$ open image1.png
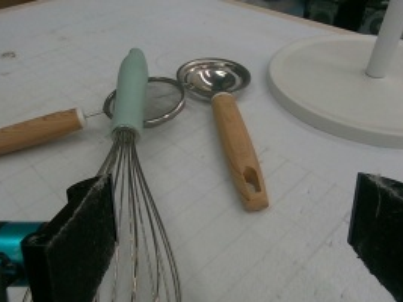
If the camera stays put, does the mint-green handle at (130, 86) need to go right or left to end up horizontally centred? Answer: right
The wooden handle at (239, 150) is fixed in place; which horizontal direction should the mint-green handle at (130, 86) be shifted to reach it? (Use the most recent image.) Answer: right
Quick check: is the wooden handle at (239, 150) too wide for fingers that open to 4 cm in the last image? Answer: No
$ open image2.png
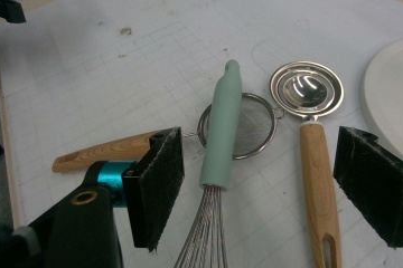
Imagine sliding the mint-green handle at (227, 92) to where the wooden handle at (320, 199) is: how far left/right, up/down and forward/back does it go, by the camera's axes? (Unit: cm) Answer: right: 6.8, down: 8.2, back: 2.5
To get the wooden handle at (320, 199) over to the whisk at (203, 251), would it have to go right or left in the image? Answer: left
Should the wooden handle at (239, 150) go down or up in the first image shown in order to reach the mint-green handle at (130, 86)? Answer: up
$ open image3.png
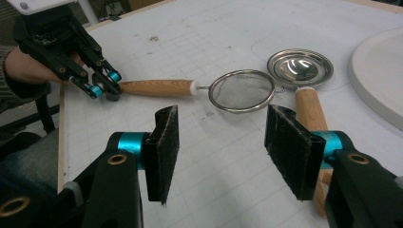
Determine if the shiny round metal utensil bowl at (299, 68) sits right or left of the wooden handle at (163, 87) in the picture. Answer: right
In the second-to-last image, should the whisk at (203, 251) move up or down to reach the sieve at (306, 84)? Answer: up
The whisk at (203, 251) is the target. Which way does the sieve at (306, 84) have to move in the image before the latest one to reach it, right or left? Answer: left
